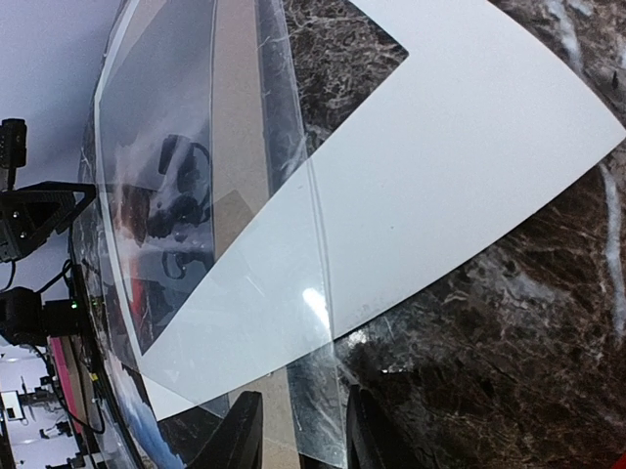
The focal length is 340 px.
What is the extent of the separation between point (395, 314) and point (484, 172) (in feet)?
0.143

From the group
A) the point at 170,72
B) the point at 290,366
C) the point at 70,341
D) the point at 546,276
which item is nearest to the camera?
the point at 546,276

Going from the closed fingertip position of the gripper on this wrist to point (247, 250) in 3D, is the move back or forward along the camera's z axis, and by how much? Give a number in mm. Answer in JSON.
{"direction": "forward", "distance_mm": 36}

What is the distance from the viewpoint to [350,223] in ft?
0.312

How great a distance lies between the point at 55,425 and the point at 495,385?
3.986 meters

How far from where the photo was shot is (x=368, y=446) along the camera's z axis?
0.068 meters

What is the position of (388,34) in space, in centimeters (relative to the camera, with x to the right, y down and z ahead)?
(2.4, -5.8, 8.3)

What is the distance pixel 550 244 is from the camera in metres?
0.059

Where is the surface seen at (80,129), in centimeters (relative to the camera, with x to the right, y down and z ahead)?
(-38.3, -18.1, 46.7)

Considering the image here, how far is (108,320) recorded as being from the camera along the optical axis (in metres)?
0.323

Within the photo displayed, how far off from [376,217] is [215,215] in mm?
82

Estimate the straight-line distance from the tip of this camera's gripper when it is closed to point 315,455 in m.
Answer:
0.035

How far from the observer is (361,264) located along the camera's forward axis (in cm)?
9.3

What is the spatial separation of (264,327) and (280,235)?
0.120 ft

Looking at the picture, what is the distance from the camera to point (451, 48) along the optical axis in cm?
7.0

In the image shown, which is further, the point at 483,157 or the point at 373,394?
the point at 373,394

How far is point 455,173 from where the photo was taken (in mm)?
72

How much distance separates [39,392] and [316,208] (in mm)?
3661

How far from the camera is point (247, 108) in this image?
0.421ft

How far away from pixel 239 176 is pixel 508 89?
10.2cm

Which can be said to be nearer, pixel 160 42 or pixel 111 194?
pixel 160 42

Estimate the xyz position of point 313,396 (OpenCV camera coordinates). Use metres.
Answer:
(0.003, 0.056, 0.108)

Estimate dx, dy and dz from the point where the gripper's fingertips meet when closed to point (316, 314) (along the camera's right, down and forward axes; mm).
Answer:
(4, -26, 12)

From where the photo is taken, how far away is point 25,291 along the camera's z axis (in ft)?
1.296

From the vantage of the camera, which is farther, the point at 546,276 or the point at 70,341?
the point at 70,341

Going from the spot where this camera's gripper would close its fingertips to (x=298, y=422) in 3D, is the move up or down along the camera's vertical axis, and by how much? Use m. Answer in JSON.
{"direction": "down", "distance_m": 0.019}

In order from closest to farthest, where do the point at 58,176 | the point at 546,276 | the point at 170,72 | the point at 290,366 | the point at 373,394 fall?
the point at 546,276 → the point at 373,394 → the point at 290,366 → the point at 170,72 → the point at 58,176
